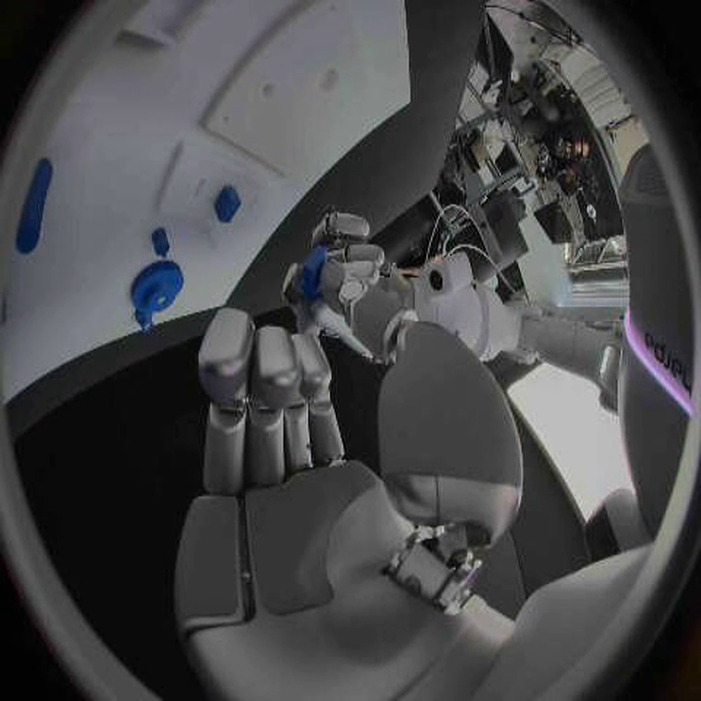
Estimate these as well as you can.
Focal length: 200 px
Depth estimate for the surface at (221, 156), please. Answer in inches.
Looks like 4.2 in.
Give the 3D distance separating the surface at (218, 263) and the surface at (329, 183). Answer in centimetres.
Approximately 17.7 cm.
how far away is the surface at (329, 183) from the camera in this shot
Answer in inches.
It's roughly 9.5 in from the lens.
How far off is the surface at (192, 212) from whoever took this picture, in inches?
The depth is 5.0 in.
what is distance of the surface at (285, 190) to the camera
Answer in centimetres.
It's about 19.6 cm away.
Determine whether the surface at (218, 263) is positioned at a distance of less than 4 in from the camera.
no
